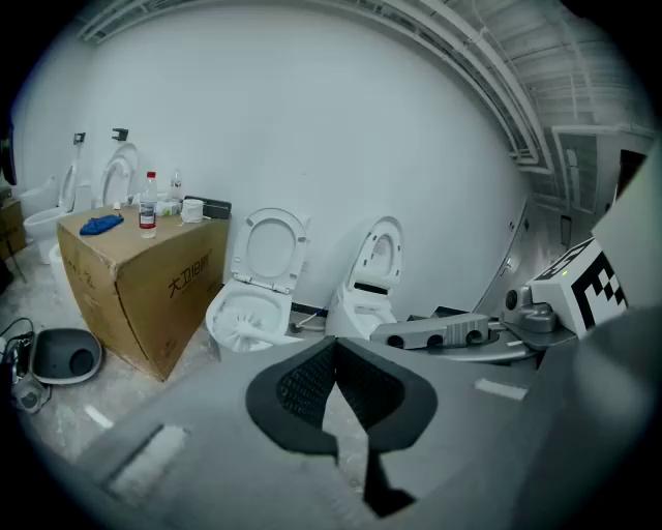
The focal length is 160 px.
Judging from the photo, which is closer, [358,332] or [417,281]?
[358,332]

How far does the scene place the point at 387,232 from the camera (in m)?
1.02

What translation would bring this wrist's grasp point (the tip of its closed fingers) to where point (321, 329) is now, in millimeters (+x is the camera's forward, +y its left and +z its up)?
(1039, 94, -464)

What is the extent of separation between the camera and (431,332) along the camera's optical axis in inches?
3.79

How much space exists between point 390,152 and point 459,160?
0.70m

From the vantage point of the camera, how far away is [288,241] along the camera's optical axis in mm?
750

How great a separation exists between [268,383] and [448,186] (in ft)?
5.15

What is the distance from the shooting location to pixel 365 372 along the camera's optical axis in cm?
7.3

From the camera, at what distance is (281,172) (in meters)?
0.86

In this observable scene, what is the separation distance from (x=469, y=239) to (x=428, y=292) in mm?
705

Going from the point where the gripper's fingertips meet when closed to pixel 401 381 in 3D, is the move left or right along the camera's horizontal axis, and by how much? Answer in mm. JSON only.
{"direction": "right", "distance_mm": 21}

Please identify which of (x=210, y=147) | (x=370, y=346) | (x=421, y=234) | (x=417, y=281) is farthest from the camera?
(x=417, y=281)

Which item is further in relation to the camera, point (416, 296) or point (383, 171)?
point (416, 296)

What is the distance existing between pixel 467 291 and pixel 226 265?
2618 mm

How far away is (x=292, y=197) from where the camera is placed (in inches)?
36.60

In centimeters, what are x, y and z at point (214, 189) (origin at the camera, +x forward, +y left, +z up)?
(81.3, 75.9, 47.2)

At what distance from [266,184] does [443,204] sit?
136.8cm

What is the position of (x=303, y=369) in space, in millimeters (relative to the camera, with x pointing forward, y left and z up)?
(70, 15, -54)

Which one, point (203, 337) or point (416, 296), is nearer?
point (203, 337)

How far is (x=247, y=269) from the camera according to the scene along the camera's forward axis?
2.437ft

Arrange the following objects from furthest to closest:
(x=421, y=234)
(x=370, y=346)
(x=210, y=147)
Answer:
(x=421, y=234) → (x=210, y=147) → (x=370, y=346)

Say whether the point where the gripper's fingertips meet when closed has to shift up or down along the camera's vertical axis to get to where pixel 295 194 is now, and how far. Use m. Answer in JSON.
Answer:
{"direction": "up", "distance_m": 0.490}

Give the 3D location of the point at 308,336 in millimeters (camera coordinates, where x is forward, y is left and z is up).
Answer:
(1088, 175, -551)

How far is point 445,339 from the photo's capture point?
0.307 feet

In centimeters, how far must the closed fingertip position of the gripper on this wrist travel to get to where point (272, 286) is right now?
76.3

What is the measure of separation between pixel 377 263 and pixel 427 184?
2.443 feet

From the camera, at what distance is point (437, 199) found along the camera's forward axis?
1083mm
